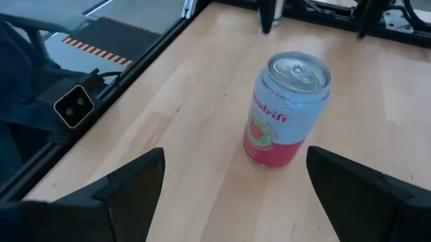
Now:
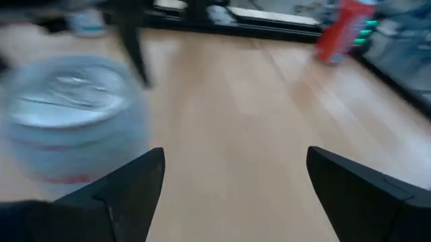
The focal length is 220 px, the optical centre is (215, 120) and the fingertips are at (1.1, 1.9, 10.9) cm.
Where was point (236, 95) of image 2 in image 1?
[387, 101]
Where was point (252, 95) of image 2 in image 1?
[404, 106]
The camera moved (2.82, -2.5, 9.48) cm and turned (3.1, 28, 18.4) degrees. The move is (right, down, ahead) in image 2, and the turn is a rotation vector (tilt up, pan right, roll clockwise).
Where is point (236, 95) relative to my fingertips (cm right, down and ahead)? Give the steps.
Match in image 1: (387, 101)
Lens distortion: small
With the camera's turn undone = (387, 101) rotated by (-3.1, -28, -18.4) degrees = (245, 88)
Shift in x = 245 - 236 = 9 px, too small to triangulate
Depth by eye: about 32.7 cm
Right of the camera = (x - centre x) * depth / focal length = (236 - 215) * 32.7 / 220 = 3.1 cm
Down from the camera = (y - centre y) * depth / focal length = (95 - 120) * 32.7 / 220 = -3.7 cm
From the fingertips = (right, down, depth) - fingertips = (3.1, -3.7, 32.7) - (1.1, 1.9, 10.9) = (2.0, -5.6, 21.8) cm
Between the fingers? no
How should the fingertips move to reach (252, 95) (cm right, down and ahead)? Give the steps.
Match in image 1: (404, 106)
Lens distortion: small
With the camera's turn undone = (404, 106) rotated by (-3.1, -28, -18.4) degrees = (257, 89)
Shift in y = 89 - 95 = -6 px, too small to triangulate
Depth by eye: about 33.2 cm
Right of the camera = (x - centre x) * depth / focal length = (252 - 215) * 33.2 / 220 = 5.6 cm
Down from the camera = (y - centre y) * depth / focal length = (95 - 120) * 33.2 / 220 = -3.8 cm
From the fingertips = (right, down, depth) - fingertips = (5.6, -3.8, 33.2) - (1.1, 1.9, 10.9) = (4.5, -5.7, 22.3) cm
Between the fingers? no
